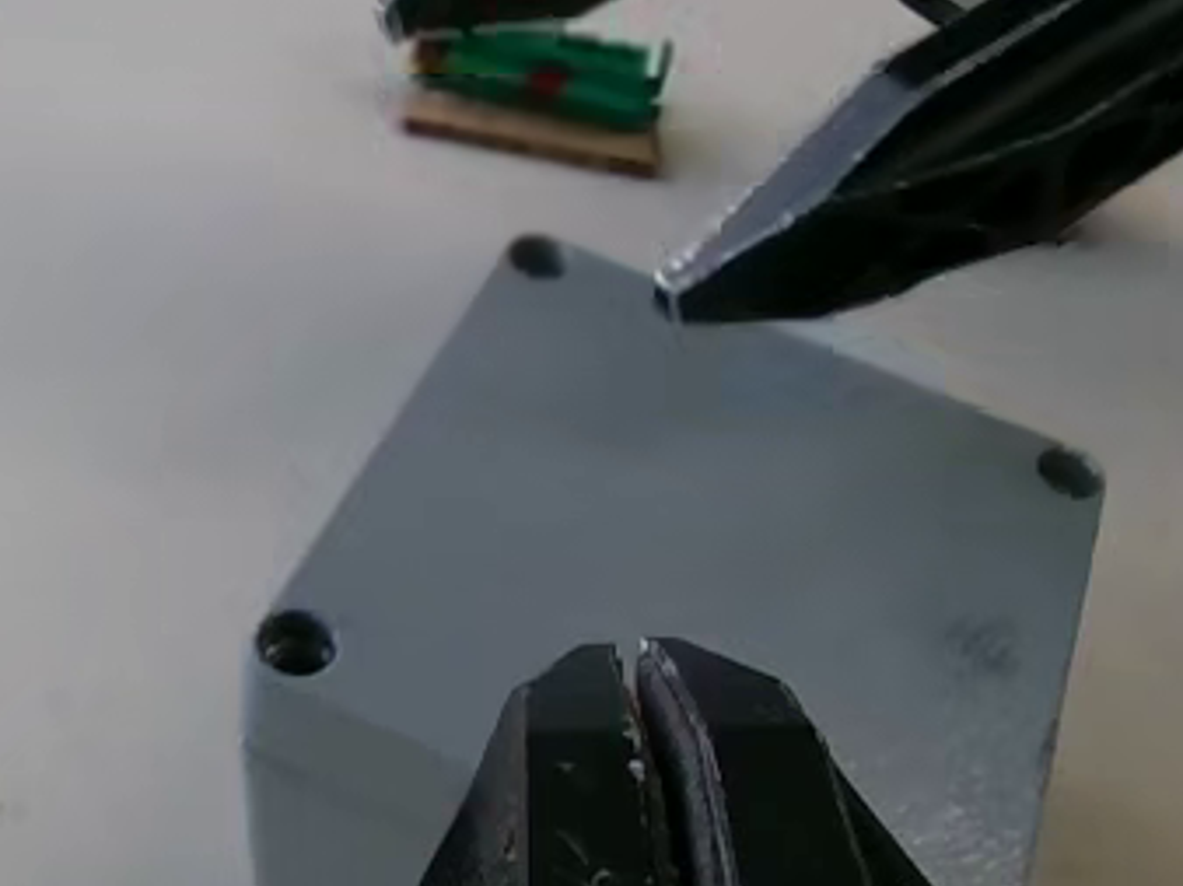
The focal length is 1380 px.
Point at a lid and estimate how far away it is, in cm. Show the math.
Location: (726, 488)
Edge pixels: (356, 486), (1047, 745)
Span in the image = √((1047 − 356)² + (745 − 486)²) = 738 px
True span ≈ 7.5 cm
Depth = focal length × true span ÷ span in the image = 1380 × 7.5 ÷ 738 = 14.0 cm
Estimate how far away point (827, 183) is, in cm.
13.6
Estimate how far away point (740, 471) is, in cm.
15.0
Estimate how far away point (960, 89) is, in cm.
13.2
